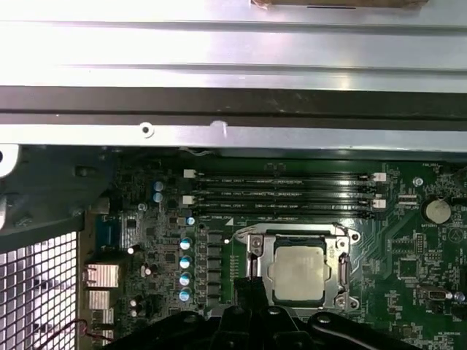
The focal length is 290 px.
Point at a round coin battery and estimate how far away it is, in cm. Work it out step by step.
Location: (436, 211)
Opposite edges: (425, 217), (450, 205)
Size in pixels = sqrt((450 - 425)^2 + (217 - 205)^2) = 28 px
Physical size ≈ 2.2 cm
Distance = focal length * physical size / size in pixels = 290 * 2.2 / 28 = 22.8 cm
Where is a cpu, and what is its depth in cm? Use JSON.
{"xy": [299, 264], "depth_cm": 22.9}
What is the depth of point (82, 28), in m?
0.263
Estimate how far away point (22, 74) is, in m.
0.264
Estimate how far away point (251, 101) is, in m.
0.089
